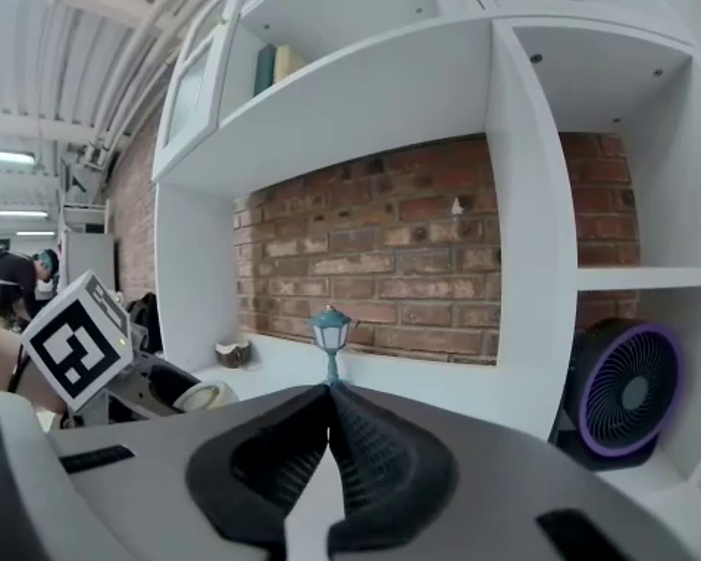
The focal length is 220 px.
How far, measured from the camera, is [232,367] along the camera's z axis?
569mm

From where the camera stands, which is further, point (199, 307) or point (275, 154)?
point (199, 307)

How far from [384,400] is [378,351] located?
0.48 meters

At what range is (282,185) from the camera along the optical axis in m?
0.65

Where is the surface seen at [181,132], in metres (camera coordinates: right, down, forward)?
(-0.349, -0.312, 0.334)

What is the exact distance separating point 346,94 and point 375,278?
39.4cm

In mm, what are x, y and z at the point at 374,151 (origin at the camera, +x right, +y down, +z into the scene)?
(55, -278, 441)

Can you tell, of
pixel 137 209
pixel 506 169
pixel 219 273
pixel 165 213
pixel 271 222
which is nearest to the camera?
pixel 506 169

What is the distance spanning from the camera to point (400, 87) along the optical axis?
0.25m

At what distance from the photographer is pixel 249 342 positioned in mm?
621

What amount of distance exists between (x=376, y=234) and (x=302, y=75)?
37.6 centimetres

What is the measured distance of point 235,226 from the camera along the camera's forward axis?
2.492 feet

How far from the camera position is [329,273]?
1.976ft

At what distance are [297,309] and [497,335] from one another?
1.741 ft

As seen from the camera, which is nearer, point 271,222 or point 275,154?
point 275,154

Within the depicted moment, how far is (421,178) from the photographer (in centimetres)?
48.3

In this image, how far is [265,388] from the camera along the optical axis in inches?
19.08

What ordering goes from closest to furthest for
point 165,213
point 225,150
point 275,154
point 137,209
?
1. point 225,150
2. point 275,154
3. point 165,213
4. point 137,209

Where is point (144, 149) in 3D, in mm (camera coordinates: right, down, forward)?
(-1769, -1150, 1280)

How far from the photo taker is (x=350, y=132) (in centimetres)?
36.5

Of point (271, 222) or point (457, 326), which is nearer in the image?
point (457, 326)

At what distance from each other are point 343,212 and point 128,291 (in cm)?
231.4

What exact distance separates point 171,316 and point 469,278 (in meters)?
0.74
